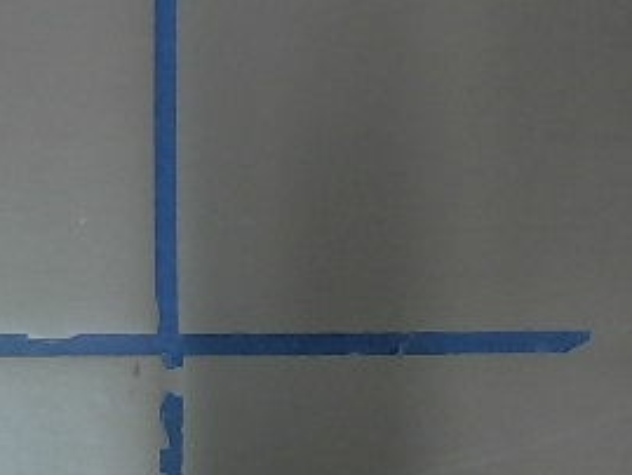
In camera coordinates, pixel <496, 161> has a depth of 0.50 m.
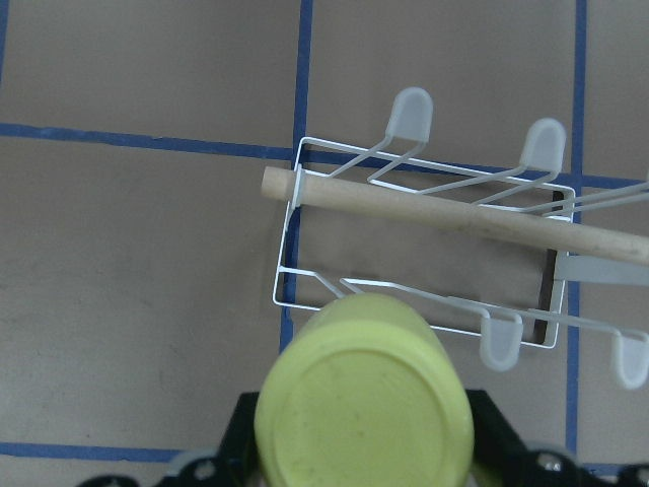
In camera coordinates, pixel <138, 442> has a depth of 0.35 m.
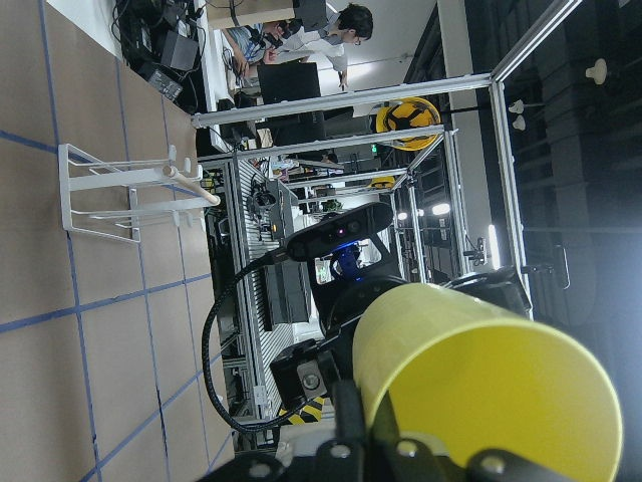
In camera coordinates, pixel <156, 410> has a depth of 0.92 m.
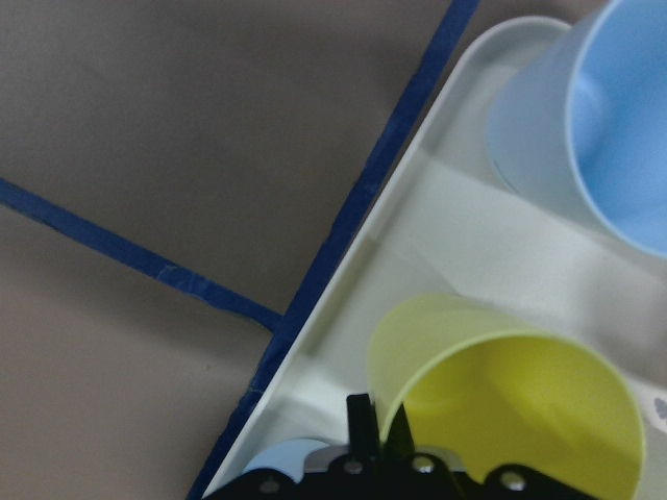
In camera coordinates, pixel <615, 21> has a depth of 0.15 m.
